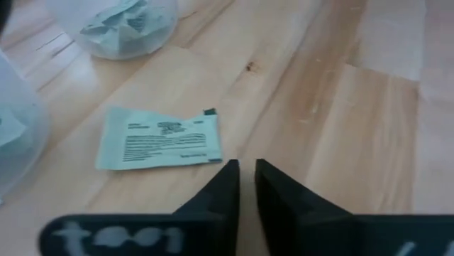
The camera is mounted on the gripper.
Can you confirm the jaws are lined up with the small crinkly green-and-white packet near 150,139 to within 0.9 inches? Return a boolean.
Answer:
False
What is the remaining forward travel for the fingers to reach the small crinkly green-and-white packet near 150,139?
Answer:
1.7 centimetres.
